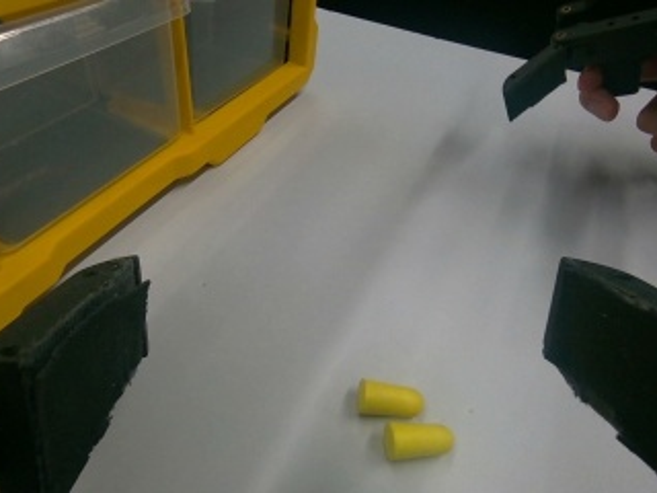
> Could you estimate how far the spot at pixel (551, 220) is from the camera? Round it.
28cm
> Could you estimate how far the organizer at (76, 155) is from the camera? Round it.
18cm
> Could you estimate how far the earplugs at (417, 440) is from the camera? Round it.
16cm
> Could you estimate how far the spot at pixel (194, 426) is from the camera? Round it.
16cm
> Could you estimate how far the spot at pixel (11, 198) is from the camera? Round it.
16cm
> Could you estimate how far the spot at pixel (643, 202) is from the camera? Round it.
30cm
> Determine whether the spot at pixel (368, 231) or the spot at pixel (536, 354) is closer to the camera.
The spot at pixel (536, 354)
> how far apart the organizer at (76, 155) and the earplugs at (417, 440)
Round it.
18cm
